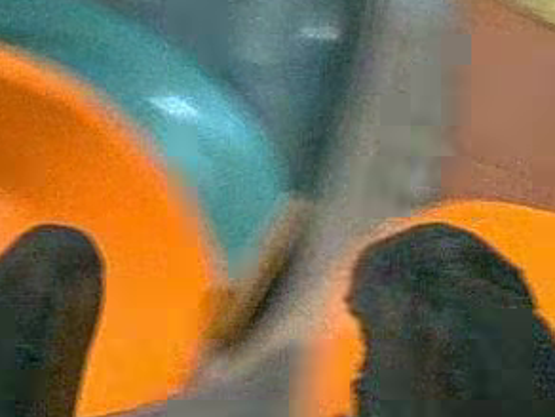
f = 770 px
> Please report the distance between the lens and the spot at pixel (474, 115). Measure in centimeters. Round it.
33 cm
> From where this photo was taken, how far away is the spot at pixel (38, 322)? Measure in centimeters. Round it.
7 cm
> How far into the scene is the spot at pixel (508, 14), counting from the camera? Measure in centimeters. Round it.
41 cm
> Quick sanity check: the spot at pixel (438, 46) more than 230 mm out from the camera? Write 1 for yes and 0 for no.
1
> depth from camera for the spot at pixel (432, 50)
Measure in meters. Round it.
0.36 m
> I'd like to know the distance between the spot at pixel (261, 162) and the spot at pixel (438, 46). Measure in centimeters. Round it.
13 cm
